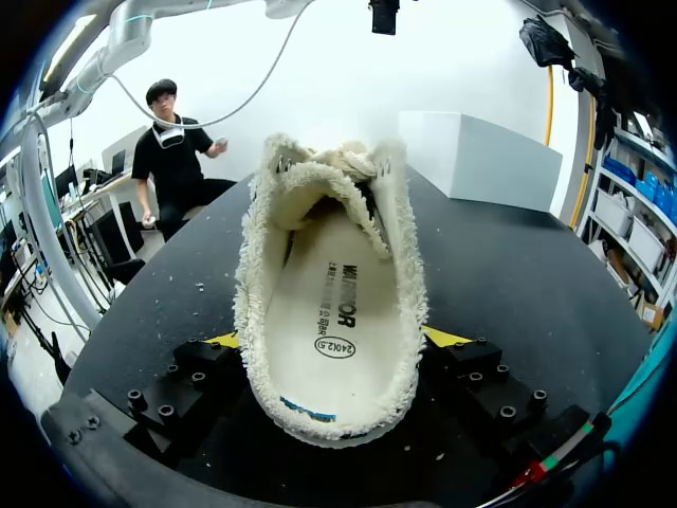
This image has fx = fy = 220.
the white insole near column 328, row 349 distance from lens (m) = 0.09
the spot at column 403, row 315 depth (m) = 0.08
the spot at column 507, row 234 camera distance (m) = 0.23
